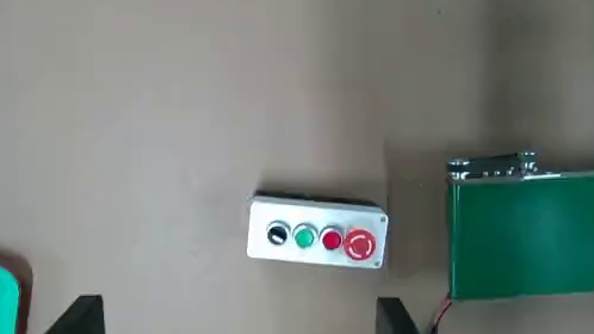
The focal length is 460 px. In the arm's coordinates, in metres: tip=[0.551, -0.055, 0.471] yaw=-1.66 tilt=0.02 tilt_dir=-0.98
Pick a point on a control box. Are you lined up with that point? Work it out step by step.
Control box: pixel (322, 232)
Spot straight below the gripper: (262, 152)
Gap right in the image ≈ 0.073 m
Gap up in the image ≈ -0.091 m
Image right, in the arm's axes = (cos(yaw), sin(yaw)) = (cos(-1.66), sin(-1.66)) = (-0.089, -0.996)
Image up, in the arm's axes = (-sin(yaw), cos(yaw)) = (0.996, -0.089)
Move = gap right × image right + gap up × image up = 0.073 × (-0.089, -0.996) + (-0.091) × (0.996, -0.089) = (-0.097, -0.065) m
New position = tip + move = (0.551, -0.055) + (-0.097, -0.065) = (0.454, -0.120) m
Length of the move = √((-0.097)² + (-0.065)²) = 0.117 m
Lined up (within 0.02 m)? 0.117 ≥ 0.02, so no
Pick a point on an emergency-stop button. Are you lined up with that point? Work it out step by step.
Emergency-stop button: pixel (359, 242)
Spot straight below the gripper: (262, 152)
Gap right in the image ≈ 0.116 m
Gap up in the image ≈ -0.101 m
Image right, in the arm's axes = (cos(yaw), sin(yaw)) = (cos(-1.66), sin(-1.66)) = (-0.089, -0.996)
Image up, in the arm's axes = (-sin(yaw), cos(yaw)) = (0.996, -0.089)
Move = gap right × image right + gap up × image up = 0.116 × (-0.089, -0.996) + (-0.101) × (0.996, -0.089) = (-0.111, -0.107) m
New position = tip + move = (0.551, -0.055) + (-0.111, -0.107) = (0.440, -0.162) m
Length of the move = √((-0.111)² + (-0.107)²) = 0.154 m
Lined up (within 0.02 m)? 0.154 ≥ 0.02, so no
